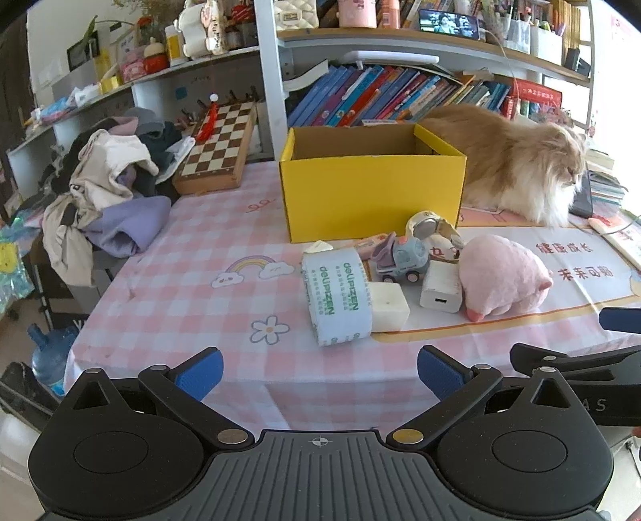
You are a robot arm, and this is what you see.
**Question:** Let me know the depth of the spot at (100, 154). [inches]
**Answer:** 17.1 inches.

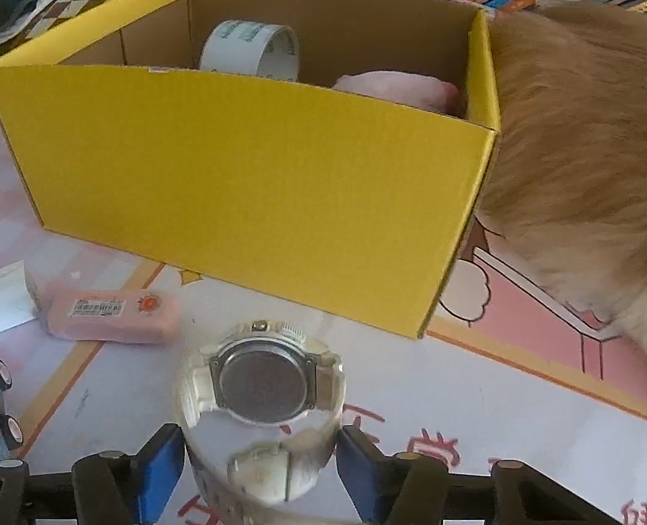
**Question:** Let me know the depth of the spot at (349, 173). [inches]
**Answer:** 6.7 inches.

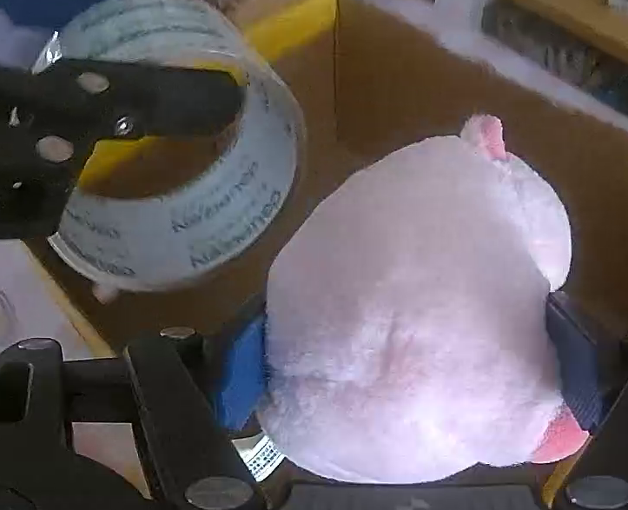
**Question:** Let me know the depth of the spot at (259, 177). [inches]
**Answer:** 7.8 inches.

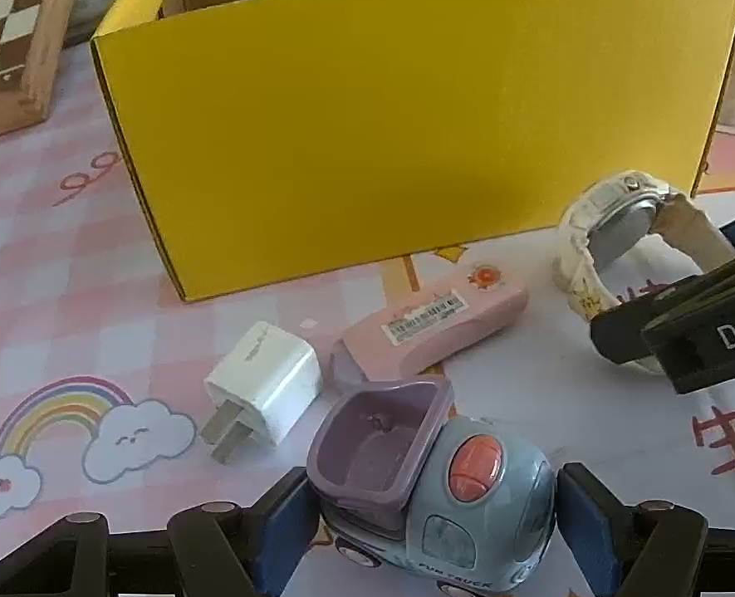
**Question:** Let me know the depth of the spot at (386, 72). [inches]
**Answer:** 7.7 inches.

